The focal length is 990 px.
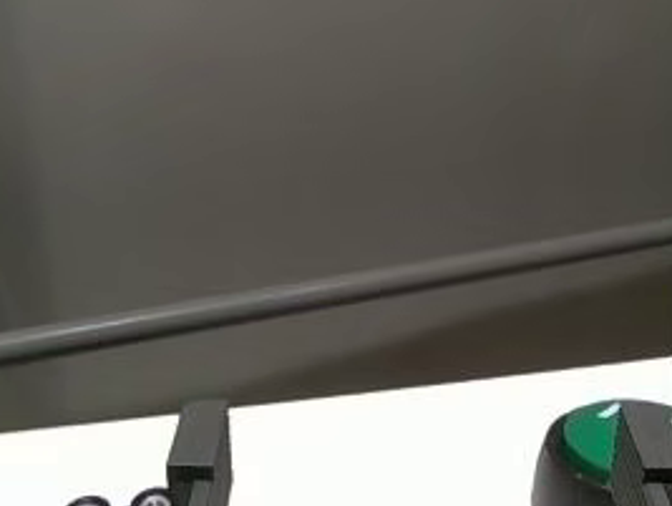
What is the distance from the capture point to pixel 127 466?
0.448 meters

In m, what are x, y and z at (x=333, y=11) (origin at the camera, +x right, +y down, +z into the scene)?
(-0.002, -0.218, 0.877)

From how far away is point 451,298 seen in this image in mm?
1027

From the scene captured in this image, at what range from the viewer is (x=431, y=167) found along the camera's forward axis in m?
0.962

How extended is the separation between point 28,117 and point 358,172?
30.2 cm

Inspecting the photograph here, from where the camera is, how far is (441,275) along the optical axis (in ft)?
2.599

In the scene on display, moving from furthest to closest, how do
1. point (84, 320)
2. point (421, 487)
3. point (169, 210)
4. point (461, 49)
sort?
1. point (461, 49)
2. point (169, 210)
3. point (84, 320)
4. point (421, 487)

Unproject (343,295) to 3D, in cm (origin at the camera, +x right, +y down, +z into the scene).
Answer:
(0.6, 3.2, 76.7)

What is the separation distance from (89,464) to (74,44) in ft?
1.493

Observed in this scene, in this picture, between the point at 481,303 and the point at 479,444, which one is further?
the point at 481,303

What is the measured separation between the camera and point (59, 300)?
86.7cm

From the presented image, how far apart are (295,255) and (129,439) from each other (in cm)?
47.6

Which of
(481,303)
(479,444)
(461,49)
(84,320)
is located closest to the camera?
(479,444)

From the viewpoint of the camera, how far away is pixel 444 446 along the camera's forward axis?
45.9cm

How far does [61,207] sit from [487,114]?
413 millimetres

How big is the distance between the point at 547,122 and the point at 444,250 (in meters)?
0.169

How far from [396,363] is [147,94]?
0.382 m

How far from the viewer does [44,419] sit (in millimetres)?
908

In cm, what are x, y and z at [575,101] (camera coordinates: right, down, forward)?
(24.7, -15.6, 100.2)

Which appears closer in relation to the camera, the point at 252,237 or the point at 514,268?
the point at 514,268

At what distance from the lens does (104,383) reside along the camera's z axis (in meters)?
0.918

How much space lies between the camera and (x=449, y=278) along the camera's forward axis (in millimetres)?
796

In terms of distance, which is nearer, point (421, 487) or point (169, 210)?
point (421, 487)
